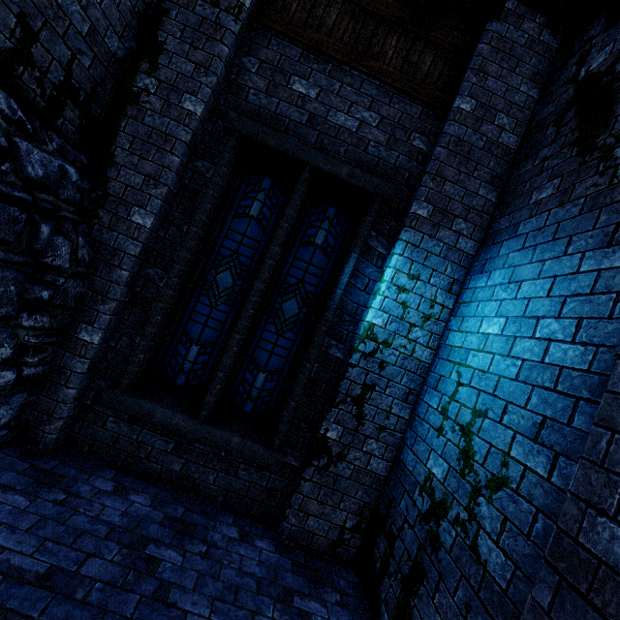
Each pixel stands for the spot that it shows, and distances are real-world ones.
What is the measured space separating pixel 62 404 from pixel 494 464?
4.46 metres

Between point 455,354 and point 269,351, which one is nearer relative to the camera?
point 455,354

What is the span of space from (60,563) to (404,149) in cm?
559

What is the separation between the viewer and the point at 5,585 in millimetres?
2191

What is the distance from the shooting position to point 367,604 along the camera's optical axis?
11.0ft

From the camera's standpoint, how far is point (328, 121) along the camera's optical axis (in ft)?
13.5

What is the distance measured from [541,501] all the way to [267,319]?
11.0 feet

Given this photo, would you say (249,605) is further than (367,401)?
No

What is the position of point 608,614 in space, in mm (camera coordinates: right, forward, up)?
(1239, 1285, -1263)

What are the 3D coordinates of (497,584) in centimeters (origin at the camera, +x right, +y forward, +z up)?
(126, 209, -185)

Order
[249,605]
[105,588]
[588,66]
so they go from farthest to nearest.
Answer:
[588,66] > [249,605] > [105,588]

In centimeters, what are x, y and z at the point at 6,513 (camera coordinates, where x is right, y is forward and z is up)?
(-263, 269, -177)

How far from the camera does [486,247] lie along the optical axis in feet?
13.0

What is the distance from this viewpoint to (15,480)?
3.06 metres

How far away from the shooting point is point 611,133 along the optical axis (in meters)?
2.73

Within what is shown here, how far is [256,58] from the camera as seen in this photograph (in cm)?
407

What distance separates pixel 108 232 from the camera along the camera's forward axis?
3.62 metres

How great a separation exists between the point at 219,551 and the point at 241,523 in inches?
21.4

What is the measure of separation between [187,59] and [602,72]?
4542 mm

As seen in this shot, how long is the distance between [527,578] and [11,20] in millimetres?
5558

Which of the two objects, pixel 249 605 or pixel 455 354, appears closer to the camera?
pixel 249 605

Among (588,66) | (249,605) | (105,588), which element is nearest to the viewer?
(105,588)

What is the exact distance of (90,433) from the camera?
384 cm
